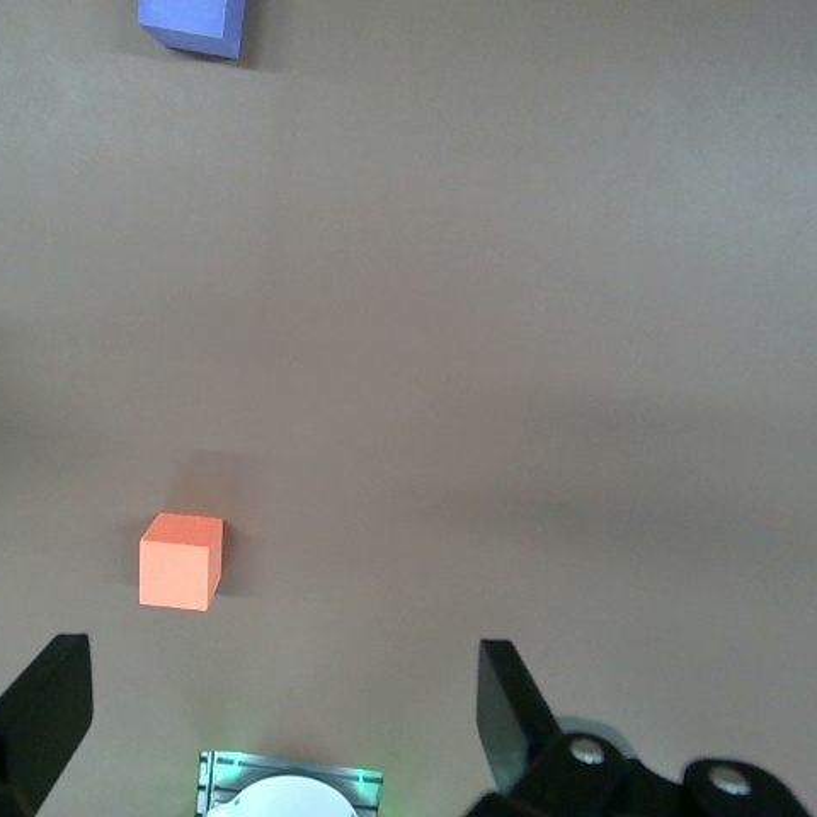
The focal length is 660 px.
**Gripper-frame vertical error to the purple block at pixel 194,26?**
29 cm up

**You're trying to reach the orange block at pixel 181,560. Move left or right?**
left

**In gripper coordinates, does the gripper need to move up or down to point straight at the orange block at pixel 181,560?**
down

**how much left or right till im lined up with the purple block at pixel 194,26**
8 cm to the left

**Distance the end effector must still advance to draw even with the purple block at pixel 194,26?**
32 cm

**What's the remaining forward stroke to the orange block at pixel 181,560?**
39 cm

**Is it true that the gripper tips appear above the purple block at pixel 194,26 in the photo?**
no

